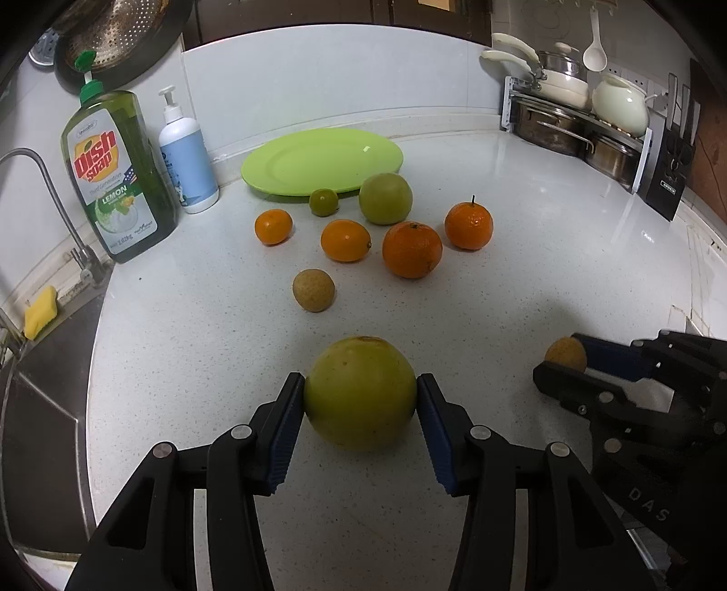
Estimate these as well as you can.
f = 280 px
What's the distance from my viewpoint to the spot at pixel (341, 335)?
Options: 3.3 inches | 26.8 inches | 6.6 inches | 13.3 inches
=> 6.6 inches
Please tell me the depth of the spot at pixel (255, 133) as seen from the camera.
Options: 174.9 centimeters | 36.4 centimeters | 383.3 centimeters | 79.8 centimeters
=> 36.4 centimeters
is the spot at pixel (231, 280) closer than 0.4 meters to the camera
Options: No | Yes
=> Yes
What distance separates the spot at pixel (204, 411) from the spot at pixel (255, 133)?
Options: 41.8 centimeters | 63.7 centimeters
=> 41.8 centimeters
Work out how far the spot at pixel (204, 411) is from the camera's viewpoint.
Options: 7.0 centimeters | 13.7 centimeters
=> 13.7 centimeters
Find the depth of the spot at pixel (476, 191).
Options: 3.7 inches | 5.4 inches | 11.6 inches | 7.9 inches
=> 11.6 inches
